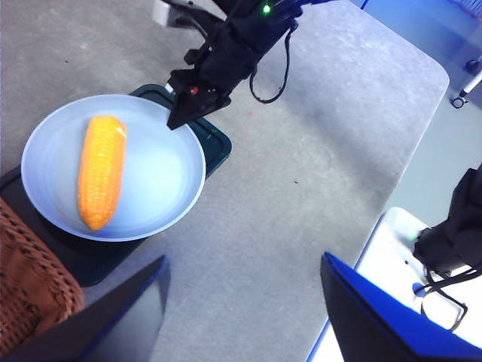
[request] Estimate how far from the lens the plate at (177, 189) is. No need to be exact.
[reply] ~440mm.
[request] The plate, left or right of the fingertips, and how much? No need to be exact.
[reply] 90mm to the left.
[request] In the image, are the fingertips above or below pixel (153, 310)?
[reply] Above.
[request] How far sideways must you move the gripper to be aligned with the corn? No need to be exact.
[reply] 163mm to the left.
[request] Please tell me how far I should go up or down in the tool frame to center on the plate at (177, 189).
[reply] 93mm down.
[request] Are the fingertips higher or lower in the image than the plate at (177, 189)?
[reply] Lower.
